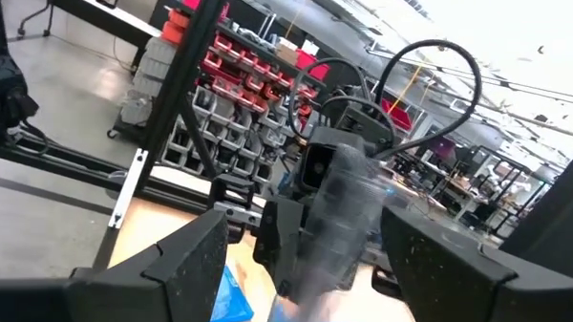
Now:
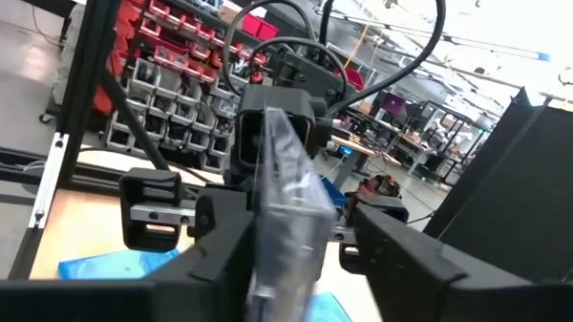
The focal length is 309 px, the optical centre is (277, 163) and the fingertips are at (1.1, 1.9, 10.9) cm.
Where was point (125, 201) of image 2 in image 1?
[212, 197]
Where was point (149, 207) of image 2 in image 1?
[228, 205]
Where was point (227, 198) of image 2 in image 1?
[289, 206]
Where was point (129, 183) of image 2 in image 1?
[218, 184]
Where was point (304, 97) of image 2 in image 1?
[359, 141]
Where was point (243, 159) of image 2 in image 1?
[303, 180]
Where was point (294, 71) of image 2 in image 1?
[353, 121]
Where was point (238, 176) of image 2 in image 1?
[298, 193]
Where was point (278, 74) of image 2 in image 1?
[338, 117]
